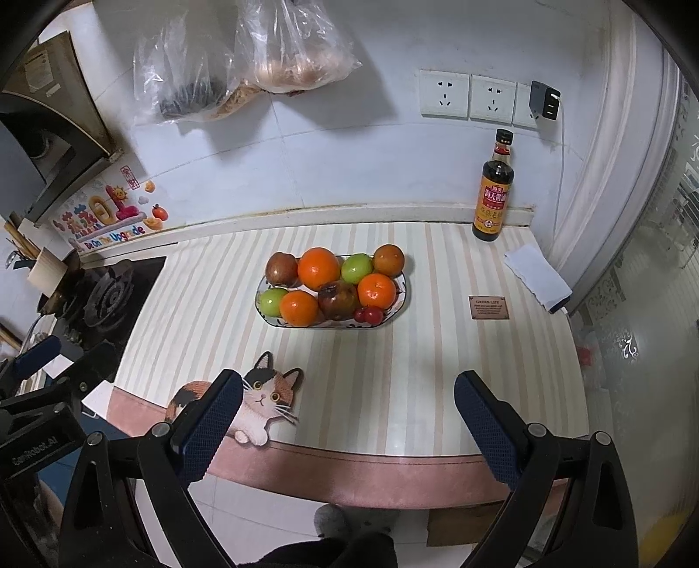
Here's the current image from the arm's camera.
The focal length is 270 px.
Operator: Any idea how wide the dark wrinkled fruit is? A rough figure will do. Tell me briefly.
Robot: 0.06 m wide.
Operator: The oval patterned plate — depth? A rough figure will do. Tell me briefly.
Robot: Roughly 0.44 m.
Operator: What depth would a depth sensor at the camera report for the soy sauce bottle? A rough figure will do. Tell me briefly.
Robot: Roughly 0.42 m.
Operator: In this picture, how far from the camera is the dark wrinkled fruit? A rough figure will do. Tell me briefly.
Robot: It's 0.41 m away.
